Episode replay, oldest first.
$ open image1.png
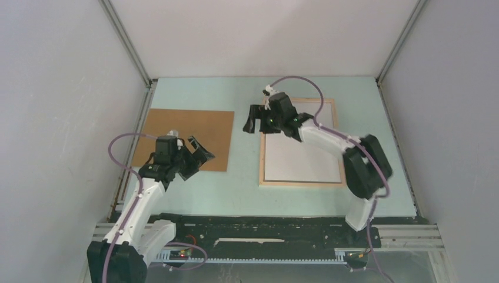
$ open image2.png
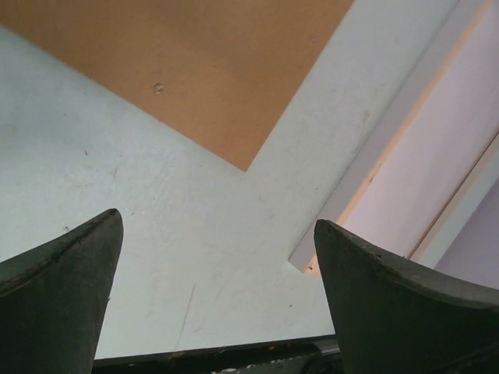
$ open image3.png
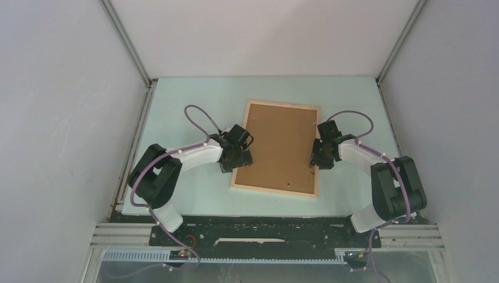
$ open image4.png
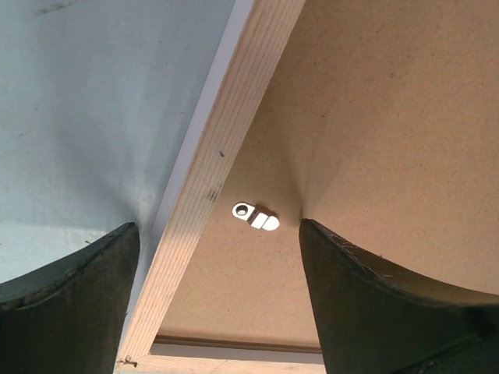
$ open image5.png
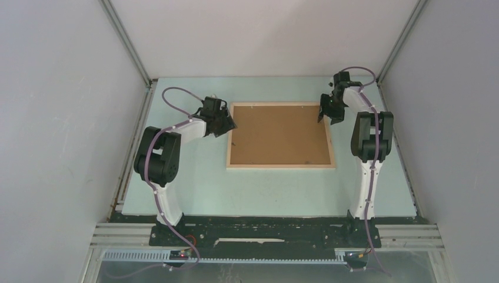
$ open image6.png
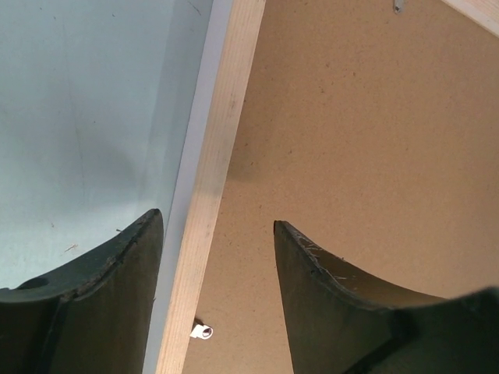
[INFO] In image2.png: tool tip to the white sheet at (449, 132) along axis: 25 cm
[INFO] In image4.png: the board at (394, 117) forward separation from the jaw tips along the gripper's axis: 4 cm
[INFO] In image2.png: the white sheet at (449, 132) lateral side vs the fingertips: Right
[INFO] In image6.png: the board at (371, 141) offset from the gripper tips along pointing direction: 7 cm
